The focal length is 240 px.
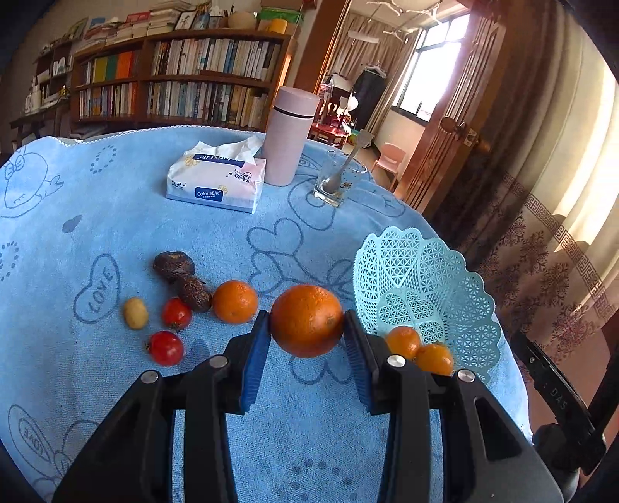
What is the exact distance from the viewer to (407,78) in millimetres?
3086

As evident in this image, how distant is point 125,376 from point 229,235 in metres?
0.189

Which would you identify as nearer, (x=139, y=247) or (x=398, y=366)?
(x=398, y=366)

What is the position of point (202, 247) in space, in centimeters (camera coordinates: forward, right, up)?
(24.3, -11.5, 0.9)

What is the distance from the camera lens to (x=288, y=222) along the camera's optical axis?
0.312m

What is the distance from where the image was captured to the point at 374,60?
3.390m

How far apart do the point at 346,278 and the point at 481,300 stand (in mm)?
190

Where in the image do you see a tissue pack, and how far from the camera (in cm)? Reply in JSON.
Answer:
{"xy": [216, 182], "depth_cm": 26.9}

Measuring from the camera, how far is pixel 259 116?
100.7cm

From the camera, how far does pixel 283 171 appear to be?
363mm

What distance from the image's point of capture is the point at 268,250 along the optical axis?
0.270 metres

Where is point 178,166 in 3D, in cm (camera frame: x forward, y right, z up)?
(26.3, -16.7, 11.6)

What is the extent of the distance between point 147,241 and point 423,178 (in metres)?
1.074

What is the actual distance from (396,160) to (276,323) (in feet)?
9.797

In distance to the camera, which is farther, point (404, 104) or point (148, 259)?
point (404, 104)

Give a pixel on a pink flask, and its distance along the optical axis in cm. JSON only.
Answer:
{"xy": [291, 136], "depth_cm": 31.7}

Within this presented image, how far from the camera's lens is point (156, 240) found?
0.743 ft

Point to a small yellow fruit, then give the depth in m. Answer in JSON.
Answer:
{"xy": [135, 312], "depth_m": 0.154}

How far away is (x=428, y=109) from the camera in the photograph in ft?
8.333

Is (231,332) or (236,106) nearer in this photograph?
(231,332)

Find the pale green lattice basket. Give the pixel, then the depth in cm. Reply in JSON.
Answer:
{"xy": [433, 271], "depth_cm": 29.6}

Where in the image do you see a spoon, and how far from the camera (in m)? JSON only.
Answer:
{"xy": [337, 179], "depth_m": 0.357}
